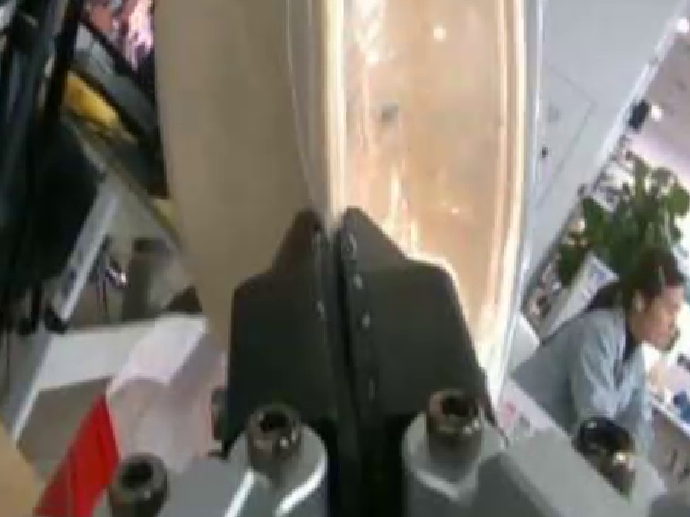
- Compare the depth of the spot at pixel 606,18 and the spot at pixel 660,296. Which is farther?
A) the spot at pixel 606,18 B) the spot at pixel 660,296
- A
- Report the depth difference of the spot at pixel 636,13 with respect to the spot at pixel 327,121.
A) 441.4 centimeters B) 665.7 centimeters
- A
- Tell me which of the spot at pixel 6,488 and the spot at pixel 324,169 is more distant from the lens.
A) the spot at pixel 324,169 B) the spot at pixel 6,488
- B
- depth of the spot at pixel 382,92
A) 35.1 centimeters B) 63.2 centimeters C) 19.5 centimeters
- C
